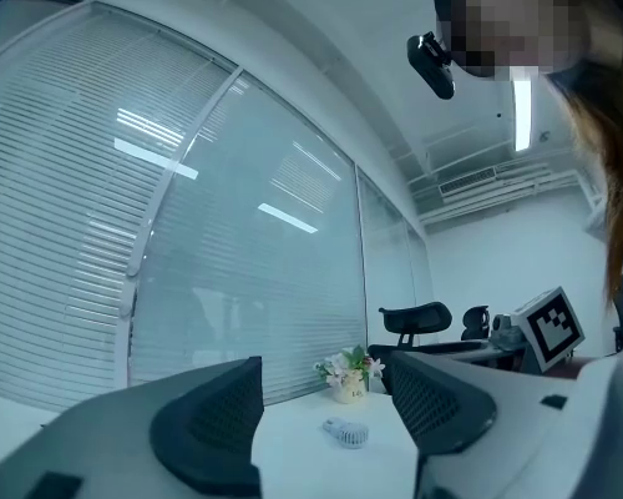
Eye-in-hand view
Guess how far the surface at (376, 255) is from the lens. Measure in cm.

~135.8 cm

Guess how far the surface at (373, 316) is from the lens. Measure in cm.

~111.3 cm

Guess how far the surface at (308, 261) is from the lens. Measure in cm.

~84.0 cm

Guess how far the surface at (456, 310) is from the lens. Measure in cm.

~229.0 cm

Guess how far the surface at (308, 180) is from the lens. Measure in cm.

~98.4 cm

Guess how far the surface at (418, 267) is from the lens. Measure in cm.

~216.9 cm

